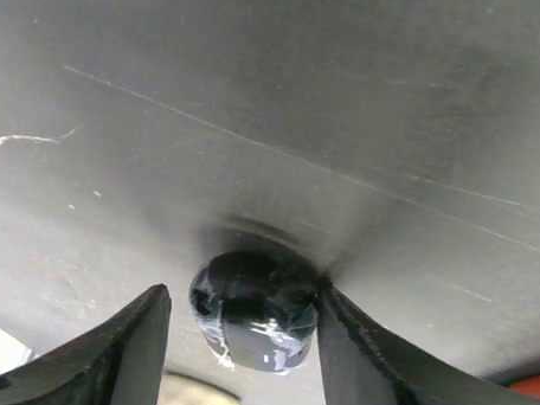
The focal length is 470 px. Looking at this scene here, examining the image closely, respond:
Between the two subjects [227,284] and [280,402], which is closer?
[227,284]

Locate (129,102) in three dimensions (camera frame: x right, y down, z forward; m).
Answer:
(-0.030, -0.021, 0.099)

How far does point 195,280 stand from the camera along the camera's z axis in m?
0.140

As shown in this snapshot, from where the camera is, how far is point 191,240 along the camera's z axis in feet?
0.490

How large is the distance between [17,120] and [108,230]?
55mm

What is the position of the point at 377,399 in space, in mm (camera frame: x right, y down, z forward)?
(17, 32, 74)

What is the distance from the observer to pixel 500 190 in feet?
0.285

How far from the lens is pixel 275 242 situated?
0.132m

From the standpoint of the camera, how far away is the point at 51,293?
285mm

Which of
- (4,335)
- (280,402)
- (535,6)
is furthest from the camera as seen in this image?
(4,335)

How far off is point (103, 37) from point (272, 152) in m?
0.039

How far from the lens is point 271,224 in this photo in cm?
12.4

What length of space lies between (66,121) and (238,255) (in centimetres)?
6.0

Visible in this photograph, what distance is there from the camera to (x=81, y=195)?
0.146 m

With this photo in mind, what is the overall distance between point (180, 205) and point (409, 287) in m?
0.068

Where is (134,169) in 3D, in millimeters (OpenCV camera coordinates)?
(-36, -9, 122)

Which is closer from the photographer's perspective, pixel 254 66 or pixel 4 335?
pixel 254 66

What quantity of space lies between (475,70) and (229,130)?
0.048 metres

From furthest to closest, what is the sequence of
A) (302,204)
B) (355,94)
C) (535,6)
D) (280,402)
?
(280,402), (302,204), (355,94), (535,6)

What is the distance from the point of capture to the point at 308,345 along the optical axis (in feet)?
0.466

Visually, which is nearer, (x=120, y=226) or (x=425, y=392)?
(x=425, y=392)

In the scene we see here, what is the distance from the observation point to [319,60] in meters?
0.075

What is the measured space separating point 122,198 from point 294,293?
59 mm
